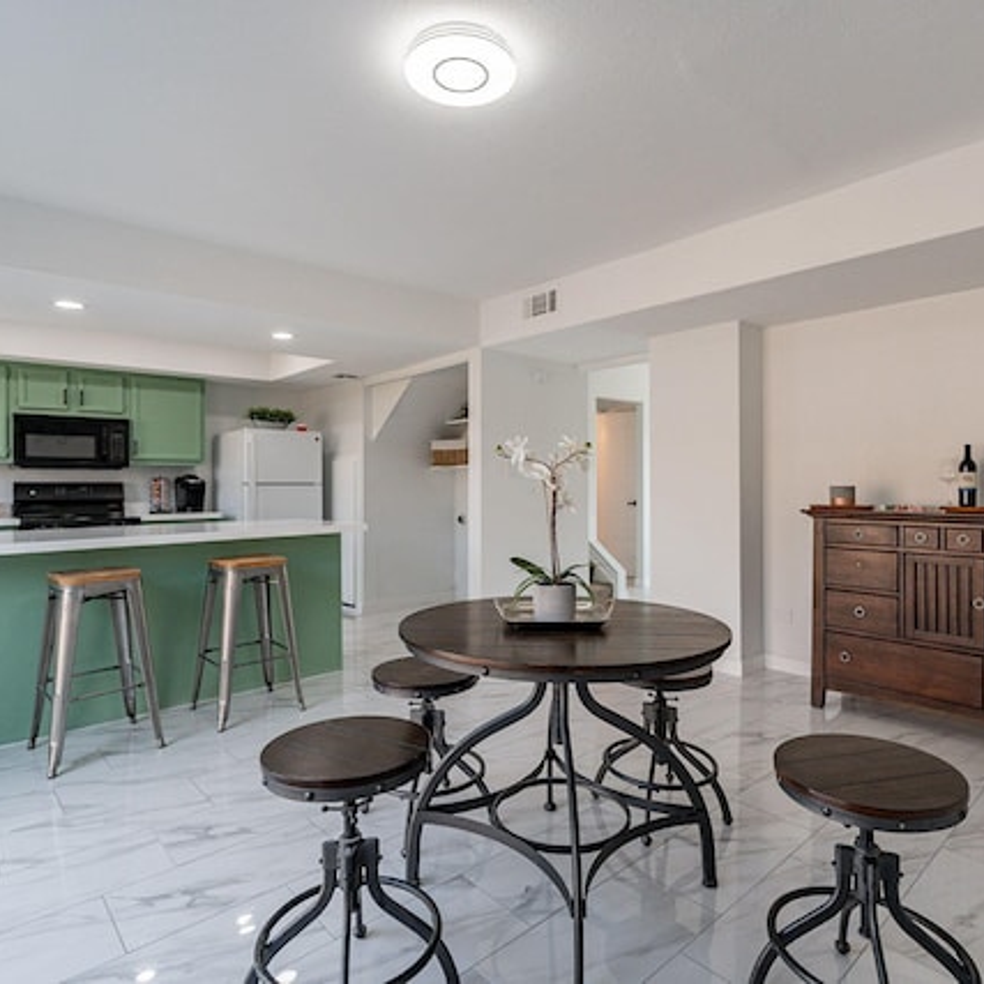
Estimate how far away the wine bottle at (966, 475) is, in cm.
327.6
